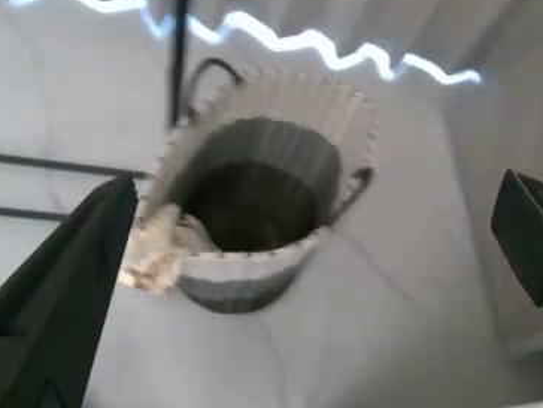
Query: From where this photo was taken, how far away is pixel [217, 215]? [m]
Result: I'd say 1.245 m.
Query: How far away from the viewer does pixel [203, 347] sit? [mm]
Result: It's about 1118 mm away.
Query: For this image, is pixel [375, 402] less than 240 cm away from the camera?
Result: Yes.
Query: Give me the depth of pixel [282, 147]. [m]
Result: Depth: 1.139 m.
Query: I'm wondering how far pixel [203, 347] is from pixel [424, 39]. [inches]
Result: It's about 44.1 in.
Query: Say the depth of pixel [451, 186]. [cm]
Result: It's roughly 150.9 cm from the lens.
